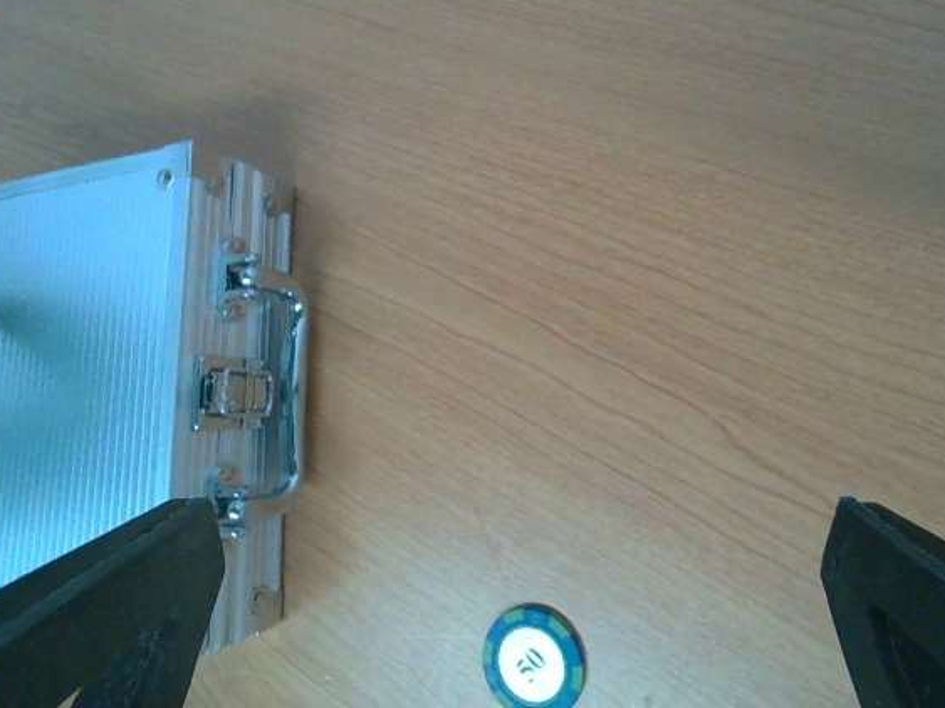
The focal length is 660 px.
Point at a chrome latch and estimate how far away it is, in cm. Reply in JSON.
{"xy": [235, 388], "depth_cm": 26.2}
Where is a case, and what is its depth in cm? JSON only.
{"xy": [141, 309], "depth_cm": 26.3}
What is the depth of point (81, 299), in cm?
27.7
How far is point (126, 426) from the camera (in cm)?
25.6
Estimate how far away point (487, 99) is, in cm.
28.8
